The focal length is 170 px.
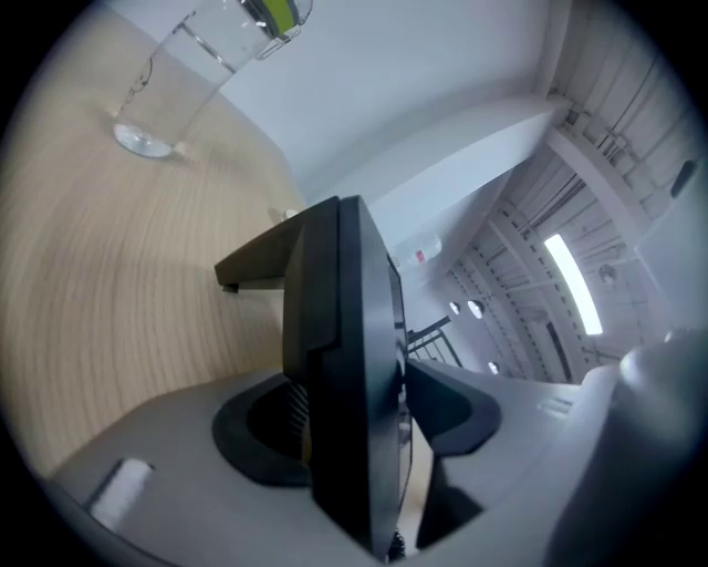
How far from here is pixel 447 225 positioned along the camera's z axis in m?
1.943

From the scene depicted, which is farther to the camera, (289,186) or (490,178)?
(490,178)

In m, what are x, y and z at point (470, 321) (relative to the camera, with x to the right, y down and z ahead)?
(3.696, 1.290, 4.692)

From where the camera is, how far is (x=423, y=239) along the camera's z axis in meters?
1.295

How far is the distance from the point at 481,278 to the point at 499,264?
64.6 cm

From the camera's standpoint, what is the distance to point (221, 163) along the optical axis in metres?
0.137

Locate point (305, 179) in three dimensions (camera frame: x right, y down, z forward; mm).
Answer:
(-228, -466, 680)

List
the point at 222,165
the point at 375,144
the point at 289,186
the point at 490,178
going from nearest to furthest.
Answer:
the point at 222,165
the point at 289,186
the point at 375,144
the point at 490,178

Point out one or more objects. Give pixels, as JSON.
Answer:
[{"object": "black handset", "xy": [342, 388]}]

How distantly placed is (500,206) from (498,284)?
2250 millimetres

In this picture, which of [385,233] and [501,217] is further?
[501,217]

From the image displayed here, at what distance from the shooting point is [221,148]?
146 millimetres

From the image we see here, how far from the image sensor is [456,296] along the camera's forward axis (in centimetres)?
485.6

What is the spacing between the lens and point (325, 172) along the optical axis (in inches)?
27.06

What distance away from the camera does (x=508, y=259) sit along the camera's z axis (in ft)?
8.643

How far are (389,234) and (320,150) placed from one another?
1.925ft

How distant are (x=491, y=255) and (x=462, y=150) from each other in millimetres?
3621

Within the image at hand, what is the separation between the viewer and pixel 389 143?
670 millimetres
